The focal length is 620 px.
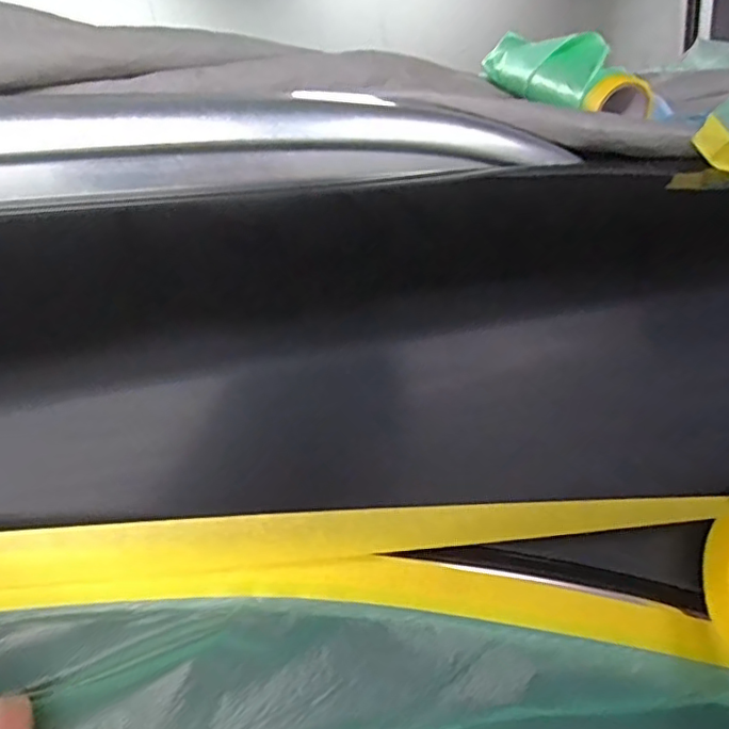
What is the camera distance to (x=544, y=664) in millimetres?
211

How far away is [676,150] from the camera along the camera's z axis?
337 millimetres

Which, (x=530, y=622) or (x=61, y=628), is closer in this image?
(x=61, y=628)

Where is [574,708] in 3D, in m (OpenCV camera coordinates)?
(0.074, 0.120, 0.216)

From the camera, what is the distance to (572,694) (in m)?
0.214

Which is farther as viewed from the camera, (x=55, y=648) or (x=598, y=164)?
(x=598, y=164)

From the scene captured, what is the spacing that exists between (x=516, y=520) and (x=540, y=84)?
322mm

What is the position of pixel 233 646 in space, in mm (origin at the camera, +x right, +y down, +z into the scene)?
(-38, 83, 181)

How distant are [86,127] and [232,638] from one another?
0.191m

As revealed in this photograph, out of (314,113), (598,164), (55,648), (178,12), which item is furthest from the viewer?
(178,12)

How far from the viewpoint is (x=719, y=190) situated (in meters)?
0.344

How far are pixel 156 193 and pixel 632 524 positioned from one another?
8.64 inches

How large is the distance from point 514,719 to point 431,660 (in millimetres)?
38

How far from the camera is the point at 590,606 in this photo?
0.719ft

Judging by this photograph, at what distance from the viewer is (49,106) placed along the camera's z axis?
0.235 meters

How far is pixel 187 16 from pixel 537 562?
2567 millimetres

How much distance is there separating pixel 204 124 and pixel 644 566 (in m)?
0.243

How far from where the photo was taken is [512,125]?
1.042ft

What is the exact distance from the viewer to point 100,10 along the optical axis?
2.141 meters

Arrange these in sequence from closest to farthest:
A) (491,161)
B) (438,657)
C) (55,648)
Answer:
(55,648), (438,657), (491,161)

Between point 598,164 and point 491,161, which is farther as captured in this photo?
point 598,164

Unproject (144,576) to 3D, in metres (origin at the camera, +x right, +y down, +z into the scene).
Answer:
(-0.063, 0.060, 0.176)

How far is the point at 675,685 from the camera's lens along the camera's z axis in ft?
0.759
